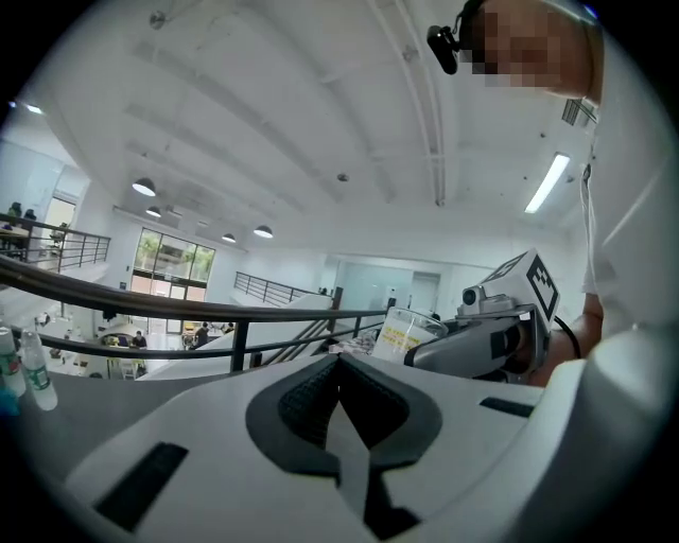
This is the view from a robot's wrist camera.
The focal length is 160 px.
Question: Give me the depth of pixel (466, 212).
(A) 19.0 ft (B) 9.3 ft
Answer: B

Question: Give me the depth of pixel (367, 219).
(A) 6.4 ft (B) 13.4 ft
Answer: B

Question: Give me the depth of pixel (448, 275).
(A) 3.4 ft (B) 13.9 ft (C) 27.9 ft (D) 6.9 ft
Answer: B

Question: Give me the depth of pixel (267, 173).
(A) 6.8 ft (B) 11.7 ft (C) 4.0 ft (D) 2.3 ft
Answer: B

Question: Give me the depth of pixel (276, 176).
(A) 12.0 ft (B) 6.9 ft
Answer: A

